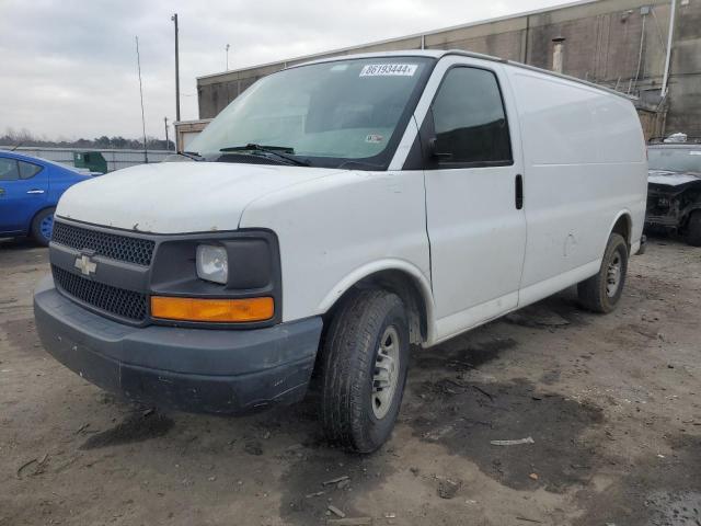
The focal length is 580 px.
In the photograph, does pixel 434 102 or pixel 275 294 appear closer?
pixel 275 294

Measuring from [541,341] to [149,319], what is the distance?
3495 millimetres

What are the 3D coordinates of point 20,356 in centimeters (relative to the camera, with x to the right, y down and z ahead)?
(-247, 70, 431)

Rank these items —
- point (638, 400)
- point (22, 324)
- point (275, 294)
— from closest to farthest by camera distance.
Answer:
point (275, 294) → point (638, 400) → point (22, 324)

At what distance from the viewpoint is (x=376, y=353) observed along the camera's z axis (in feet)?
9.06

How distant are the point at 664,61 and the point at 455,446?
73.3 ft

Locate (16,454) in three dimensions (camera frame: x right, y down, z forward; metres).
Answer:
(-1.70, 0.98, 2.95)

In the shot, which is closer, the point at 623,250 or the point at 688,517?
the point at 688,517

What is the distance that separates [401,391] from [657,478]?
1.32 meters

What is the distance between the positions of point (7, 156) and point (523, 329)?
7822 mm

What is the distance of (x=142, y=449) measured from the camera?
3.00m

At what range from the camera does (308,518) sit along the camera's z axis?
8.06 feet

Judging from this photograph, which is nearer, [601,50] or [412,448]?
[412,448]

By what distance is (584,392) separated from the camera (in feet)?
12.5

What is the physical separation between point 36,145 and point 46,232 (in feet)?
75.0

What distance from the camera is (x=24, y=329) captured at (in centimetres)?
497

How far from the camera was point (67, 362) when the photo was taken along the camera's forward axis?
8.98 ft

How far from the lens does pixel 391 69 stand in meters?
3.29

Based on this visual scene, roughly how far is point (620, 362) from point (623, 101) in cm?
271

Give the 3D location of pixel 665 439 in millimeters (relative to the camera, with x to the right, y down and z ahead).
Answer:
(1754, 985, 3215)

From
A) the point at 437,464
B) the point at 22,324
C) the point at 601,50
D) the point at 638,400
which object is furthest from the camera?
the point at 601,50

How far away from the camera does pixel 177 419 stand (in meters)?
3.31

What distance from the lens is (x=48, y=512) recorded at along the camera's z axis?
2490 millimetres
